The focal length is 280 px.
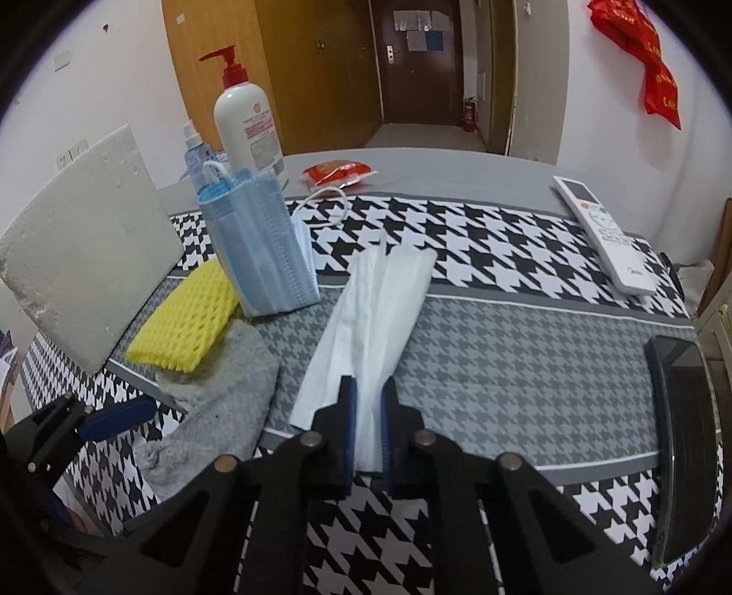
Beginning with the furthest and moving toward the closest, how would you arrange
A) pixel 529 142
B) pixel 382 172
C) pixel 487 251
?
1. pixel 529 142
2. pixel 382 172
3. pixel 487 251

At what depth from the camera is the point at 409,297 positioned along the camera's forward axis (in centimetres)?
13.0

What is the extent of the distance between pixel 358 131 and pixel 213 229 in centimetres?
268.6

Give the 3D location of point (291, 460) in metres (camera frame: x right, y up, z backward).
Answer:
(-0.021, -0.041, -0.068)

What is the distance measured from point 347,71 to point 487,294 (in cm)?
252.9

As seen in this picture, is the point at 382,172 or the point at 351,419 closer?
the point at 351,419

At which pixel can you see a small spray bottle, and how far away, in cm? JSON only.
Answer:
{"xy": [195, 146], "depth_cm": 27.1}

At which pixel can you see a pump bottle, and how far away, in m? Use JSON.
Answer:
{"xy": [247, 114], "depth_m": 0.217}

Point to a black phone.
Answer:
[681,407]

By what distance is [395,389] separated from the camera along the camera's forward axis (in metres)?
0.11

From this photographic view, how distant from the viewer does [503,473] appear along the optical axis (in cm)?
6.0

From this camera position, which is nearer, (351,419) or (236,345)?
(351,419)

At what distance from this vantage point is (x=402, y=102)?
2.79 meters

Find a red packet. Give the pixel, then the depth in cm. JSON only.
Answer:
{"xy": [338, 174], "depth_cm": 26.7}

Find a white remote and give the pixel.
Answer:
(603, 233)

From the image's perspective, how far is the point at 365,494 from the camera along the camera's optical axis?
0.357 feet

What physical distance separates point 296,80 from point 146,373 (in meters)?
1.64

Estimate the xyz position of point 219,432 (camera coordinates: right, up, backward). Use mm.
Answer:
(-76, -62, -121)

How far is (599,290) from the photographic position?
16.4 centimetres

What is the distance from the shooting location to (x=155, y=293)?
0.22m

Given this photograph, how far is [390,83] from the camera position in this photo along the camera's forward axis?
8.525 ft

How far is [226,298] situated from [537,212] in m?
0.29
